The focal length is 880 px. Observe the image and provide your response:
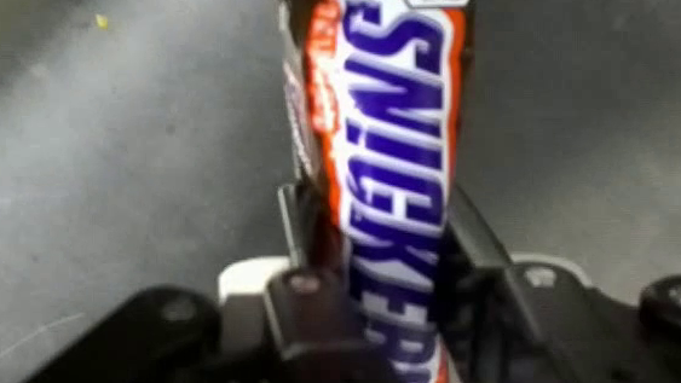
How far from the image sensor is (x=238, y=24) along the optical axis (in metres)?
0.21

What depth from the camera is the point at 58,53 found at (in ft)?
0.68

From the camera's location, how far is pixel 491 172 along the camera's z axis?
0.771ft

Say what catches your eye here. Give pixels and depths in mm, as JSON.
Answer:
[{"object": "bar", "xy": [396, 109], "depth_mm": 139}]

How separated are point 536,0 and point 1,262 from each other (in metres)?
0.15

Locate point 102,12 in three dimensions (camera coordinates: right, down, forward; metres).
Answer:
(-0.058, -0.044, 0.207)

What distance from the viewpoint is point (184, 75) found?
21.5cm

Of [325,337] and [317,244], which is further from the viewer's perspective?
[317,244]

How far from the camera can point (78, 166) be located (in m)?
0.22

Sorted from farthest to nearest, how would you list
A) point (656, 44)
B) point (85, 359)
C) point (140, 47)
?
point (656, 44) > point (140, 47) > point (85, 359)

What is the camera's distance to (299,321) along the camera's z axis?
0.12 metres

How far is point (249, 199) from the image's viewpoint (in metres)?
0.23

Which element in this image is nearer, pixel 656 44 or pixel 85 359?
pixel 85 359

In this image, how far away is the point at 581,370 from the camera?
0.10 metres

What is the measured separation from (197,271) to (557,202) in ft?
0.31

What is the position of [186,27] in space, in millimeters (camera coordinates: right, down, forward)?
(-38, -40, 212)

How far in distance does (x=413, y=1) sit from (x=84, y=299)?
13.4 centimetres

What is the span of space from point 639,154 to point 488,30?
0.05 meters
